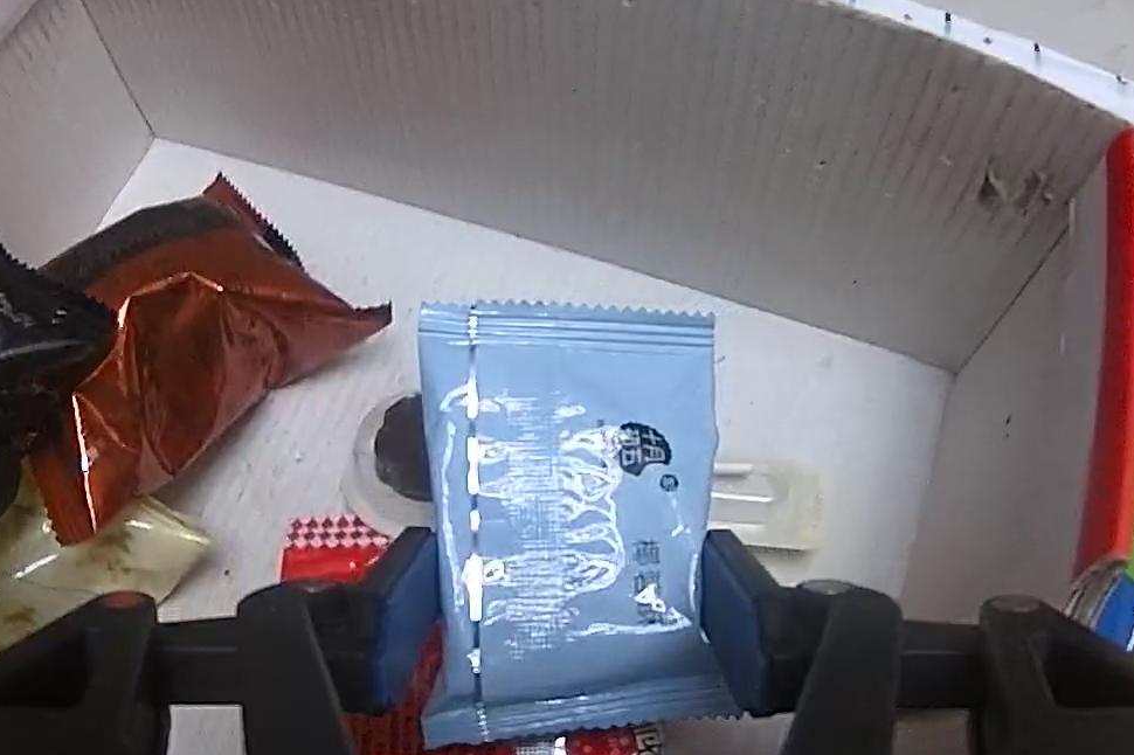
The estimated width of the light blue snack packet at (574, 485) is 1.9 inches.
From the light blue snack packet at (574, 485) to the pale yellow packet at (64, 561) it is 4.9 inches.
The span of the light blue snack packet at (574, 485) along its longest direction is 3.0 inches.
From where the picture was taken, the light blue snack packet at (574, 485) is about 5.9 inches away.
